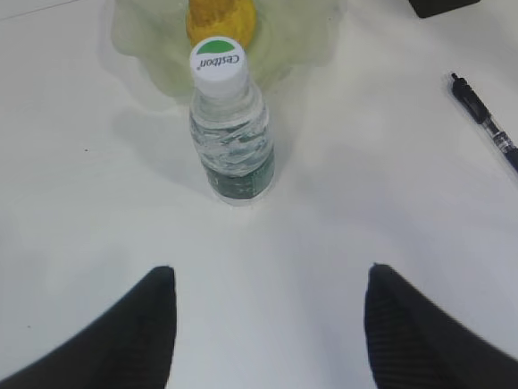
**Is the gripper pointing at the bottle cap near <219, 63> tightly enough, meaning within 1 inch? Answer yes or no.**
No.

**What forward advance puts the fingertips level with the lumpy yellow pear near <221, 7>?**
12.7 inches.

**what in-plane offset gets the end effector aligned with the lumpy yellow pear near <221, 7> in the wrist cam view**
Left 1.6 inches, up 3.0 inches.

**How far forward is the bottle cap near <219, 63>, measured from the fingertips along where the gripper points?**
5.8 inches.

